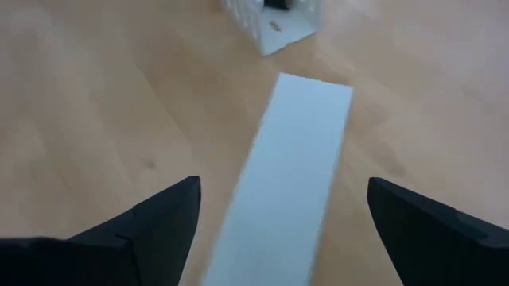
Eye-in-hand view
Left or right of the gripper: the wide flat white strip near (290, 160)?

Right

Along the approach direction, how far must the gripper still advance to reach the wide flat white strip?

Approximately 5.6 centimeters

